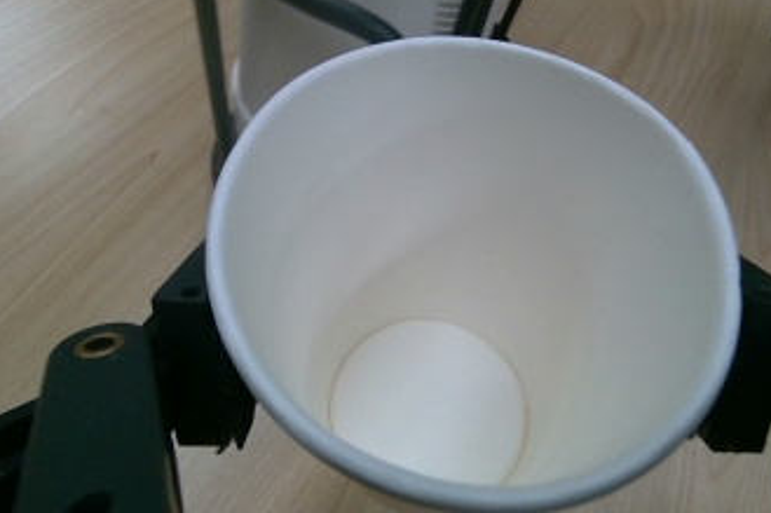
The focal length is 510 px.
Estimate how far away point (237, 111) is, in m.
0.187
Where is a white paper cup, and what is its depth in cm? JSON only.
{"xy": [474, 251], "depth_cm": 11.4}
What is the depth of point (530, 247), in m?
0.103
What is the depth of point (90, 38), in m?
0.269
